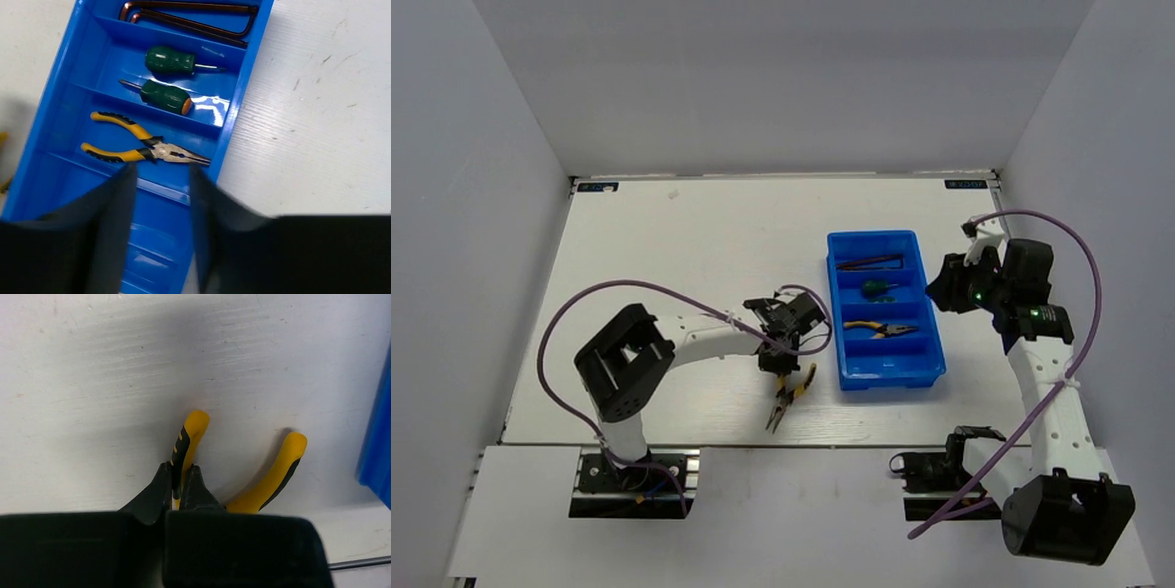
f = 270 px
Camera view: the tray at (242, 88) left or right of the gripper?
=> Right
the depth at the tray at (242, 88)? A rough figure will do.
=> Approx. 24 cm
